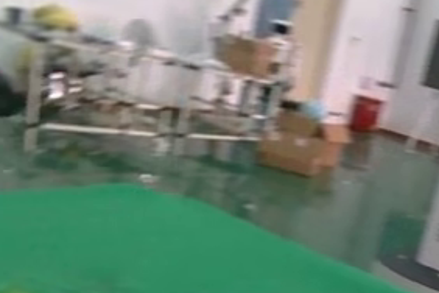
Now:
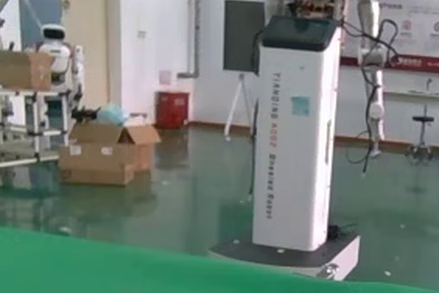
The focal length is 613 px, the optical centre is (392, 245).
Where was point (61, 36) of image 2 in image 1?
[285, 31]
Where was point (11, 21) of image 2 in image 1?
[250, 12]
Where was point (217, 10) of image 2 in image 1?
[427, 28]
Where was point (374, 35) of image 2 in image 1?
out of view
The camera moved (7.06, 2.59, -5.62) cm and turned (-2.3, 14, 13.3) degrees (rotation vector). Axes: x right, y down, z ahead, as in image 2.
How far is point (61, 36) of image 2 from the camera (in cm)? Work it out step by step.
In image 1: (285, 31)
Lens distortion: too large to triangulate
Depth ≈ 519.2 cm
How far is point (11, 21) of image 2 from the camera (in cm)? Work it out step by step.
In image 1: (250, 12)
Lens distortion: too large to triangulate
Depth ≈ 501.4 cm
